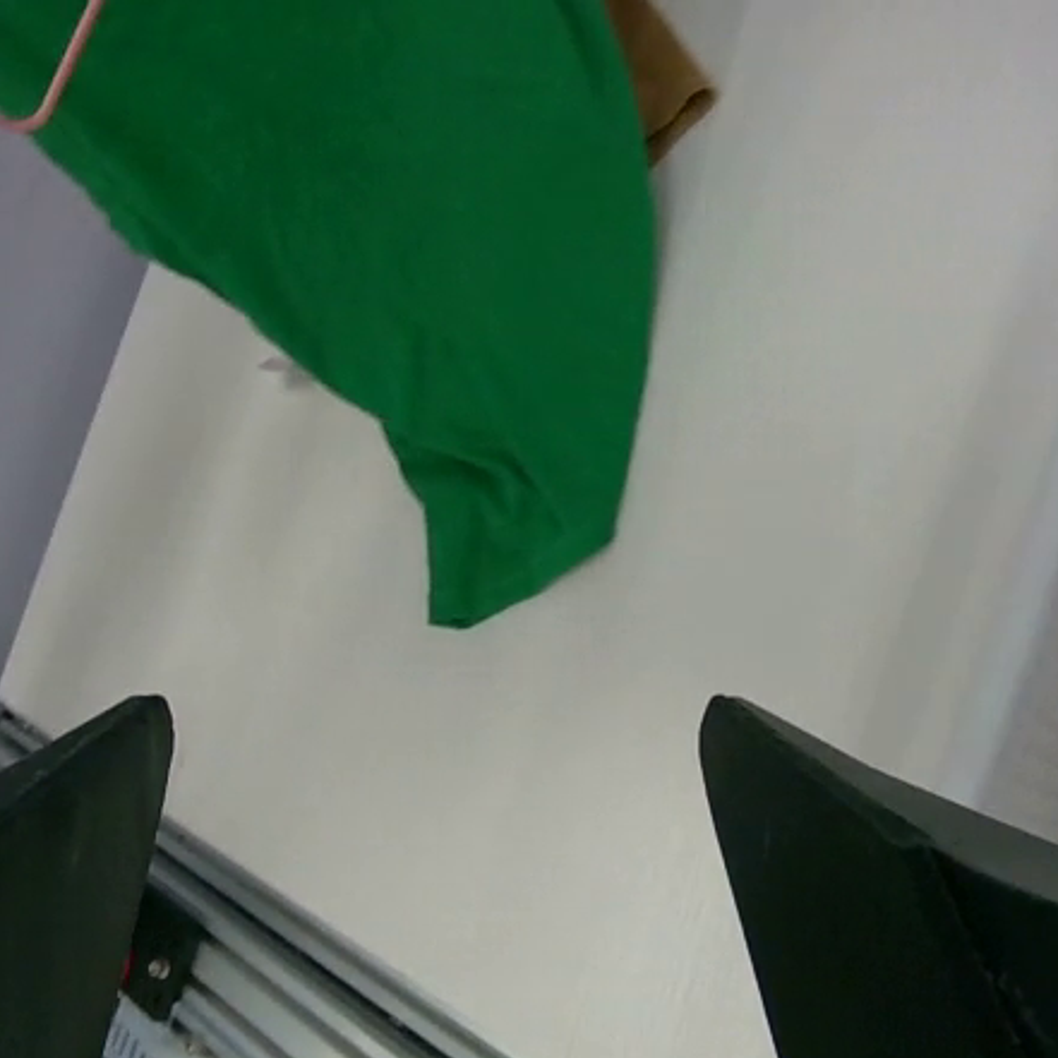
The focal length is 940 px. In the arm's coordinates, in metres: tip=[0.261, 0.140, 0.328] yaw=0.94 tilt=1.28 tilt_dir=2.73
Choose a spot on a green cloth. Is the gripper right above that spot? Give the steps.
Green cloth: pixel (406, 181)
Spot straight below the gripper: (900, 832)
Gap right in the picture ≈ -0.177 m
Gap up in the picture ≈ 0.355 m
Picture right, in the arm's axes = (cos(yaw), sin(yaw)) = (cos(0.94), sin(0.94)) = (0.590, 0.808)
Picture up, in the arm's axes = (-sin(yaw), cos(yaw)) = (-0.808, 0.590)
Move = gap right × picture right + gap up × picture up = -0.177 × (0.590, 0.808) + 0.355 × (-0.808, 0.590) = (-0.391, 0.066) m
Target = tip + move = (0.261, 0.140) + (-0.391, 0.066) = (-0.130, 0.206) m
Distance to move = √((-0.391)² + 0.066²) = 0.397 m
Lined up (within 0.02 m)? 0.397 ≥ 0.02, so no
